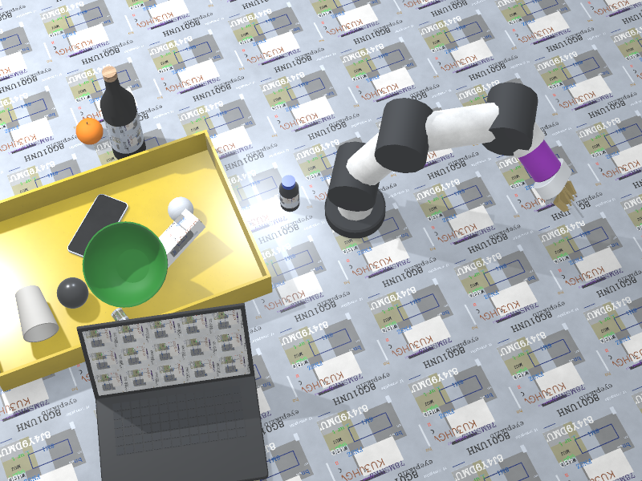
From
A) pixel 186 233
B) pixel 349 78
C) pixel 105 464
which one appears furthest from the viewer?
pixel 349 78

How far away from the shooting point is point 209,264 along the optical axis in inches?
111.39

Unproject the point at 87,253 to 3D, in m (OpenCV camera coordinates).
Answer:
(-0.486, 0.028, 2.707)

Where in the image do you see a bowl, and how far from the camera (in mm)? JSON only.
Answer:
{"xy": [124, 264], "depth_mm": 2760}

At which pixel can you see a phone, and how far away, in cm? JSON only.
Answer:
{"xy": [95, 220], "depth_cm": 287.4}

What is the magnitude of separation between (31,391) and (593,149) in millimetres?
1356

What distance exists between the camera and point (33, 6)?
3.175 meters

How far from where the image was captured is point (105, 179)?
2909 mm

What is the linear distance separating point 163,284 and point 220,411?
325 millimetres

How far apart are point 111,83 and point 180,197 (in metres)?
0.297

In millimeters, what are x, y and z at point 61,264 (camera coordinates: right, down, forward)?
(-567, 53, 2833)

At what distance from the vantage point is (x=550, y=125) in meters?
2.993

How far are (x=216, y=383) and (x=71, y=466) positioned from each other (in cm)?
33.4

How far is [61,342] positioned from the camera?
274.5 cm

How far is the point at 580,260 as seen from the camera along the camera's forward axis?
2826 millimetres

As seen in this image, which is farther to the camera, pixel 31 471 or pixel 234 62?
pixel 234 62

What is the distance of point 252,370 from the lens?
105.65 inches

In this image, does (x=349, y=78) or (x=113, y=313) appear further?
(x=349, y=78)

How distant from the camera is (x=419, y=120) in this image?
254.1cm
